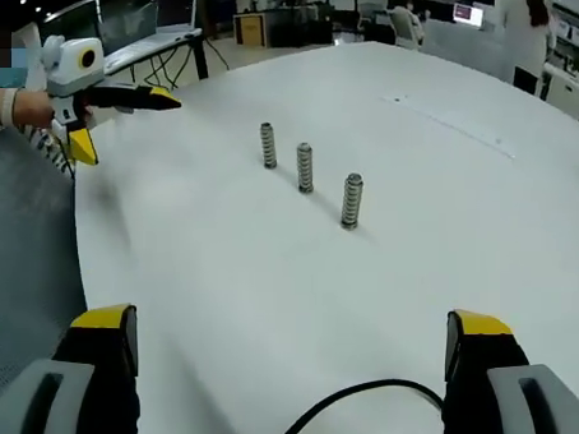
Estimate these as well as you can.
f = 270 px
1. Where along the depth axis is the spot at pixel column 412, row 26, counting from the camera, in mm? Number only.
1831
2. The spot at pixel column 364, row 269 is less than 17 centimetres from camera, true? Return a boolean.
False
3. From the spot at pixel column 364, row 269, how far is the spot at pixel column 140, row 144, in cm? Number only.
41.7
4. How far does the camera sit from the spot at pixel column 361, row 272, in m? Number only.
0.221
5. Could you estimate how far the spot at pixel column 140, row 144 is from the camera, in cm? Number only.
41.6
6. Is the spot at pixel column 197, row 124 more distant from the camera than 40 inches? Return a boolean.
False
